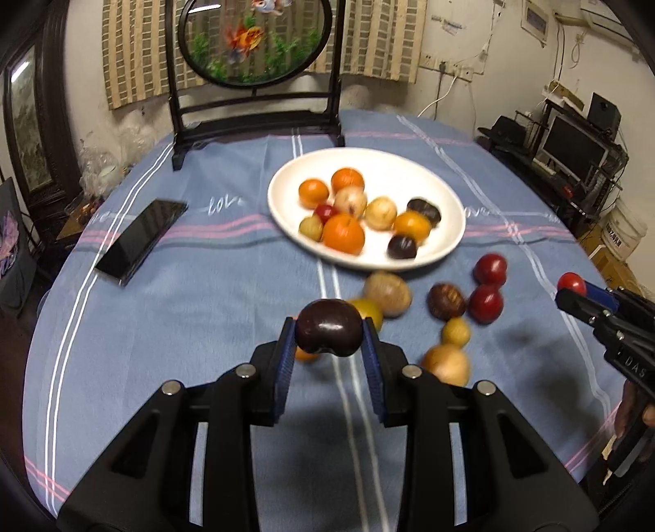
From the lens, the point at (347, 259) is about 8.8 inches away.
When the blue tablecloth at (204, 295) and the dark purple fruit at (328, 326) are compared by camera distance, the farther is the blue tablecloth.
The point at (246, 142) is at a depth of 18.4 inches.
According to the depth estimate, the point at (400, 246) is 9.6 inches from the camera.
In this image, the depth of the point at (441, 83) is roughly 37.2 inches.
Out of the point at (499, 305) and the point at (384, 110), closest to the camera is the point at (499, 305).
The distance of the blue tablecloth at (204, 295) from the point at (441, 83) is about 53.8 inches.
